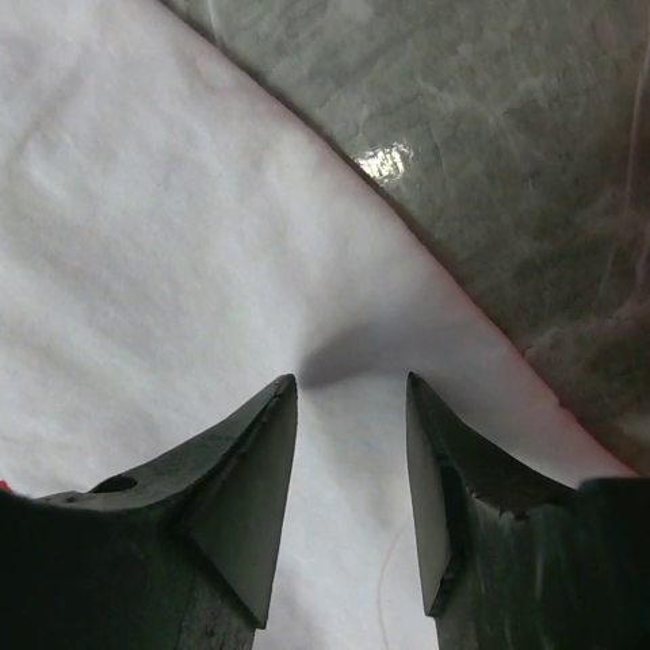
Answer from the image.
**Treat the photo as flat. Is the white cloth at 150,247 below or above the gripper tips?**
The white cloth at 150,247 appears above the gripper tips in the photo.

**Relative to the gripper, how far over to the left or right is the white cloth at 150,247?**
It comes to 60mm left.

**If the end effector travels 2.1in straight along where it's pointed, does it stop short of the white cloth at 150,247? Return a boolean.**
false

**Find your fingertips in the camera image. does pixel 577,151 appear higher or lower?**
Pixel 577,151 is higher in the camera image.

